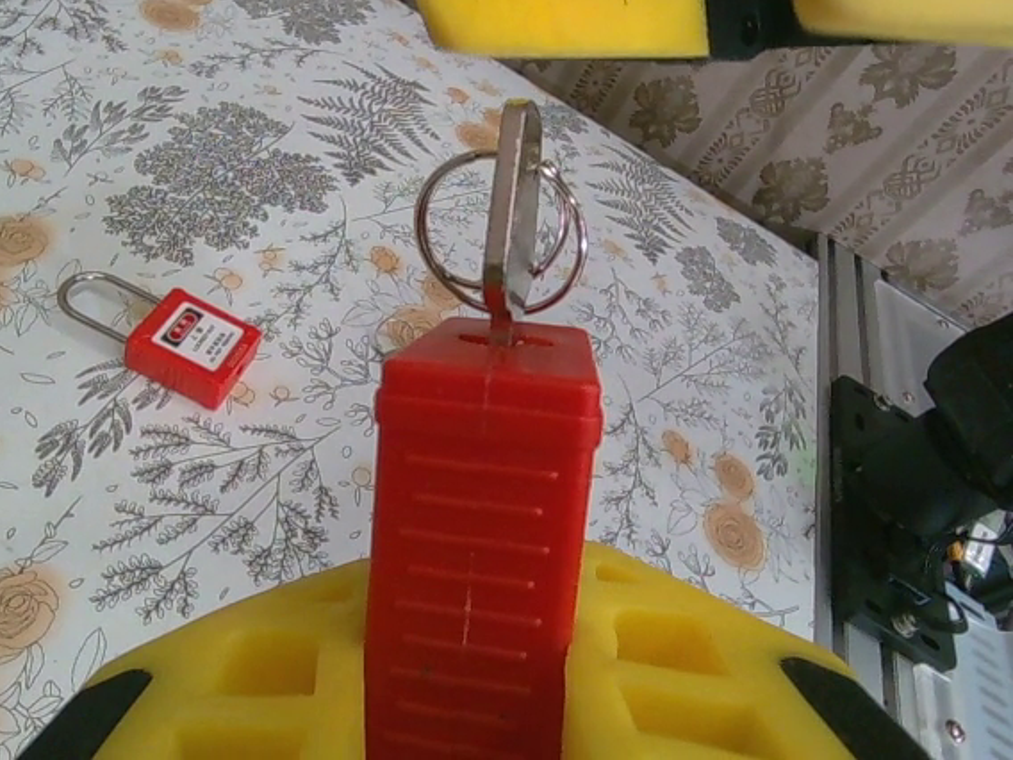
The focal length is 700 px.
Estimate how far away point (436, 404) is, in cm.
6.1
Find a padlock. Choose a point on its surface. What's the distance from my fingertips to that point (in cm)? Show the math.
Where the fingertips would meet: at (461, 587), depth ≈ 9.4 cm
Padlock: at (189, 345), depth ≈ 30.0 cm
Forward = object depth - fingertip depth = 30.0 - 9.4 = 20.6 cm
Right of the fingertips ≈ -11.4 cm
Down from the fingertips ≈ -2.9 cm
Distance = √(forward² + right² + down²) = √(20.6² + (-11.4)² + (-2.9)²) = 23.7 cm
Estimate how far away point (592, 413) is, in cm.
6.1
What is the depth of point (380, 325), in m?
0.376
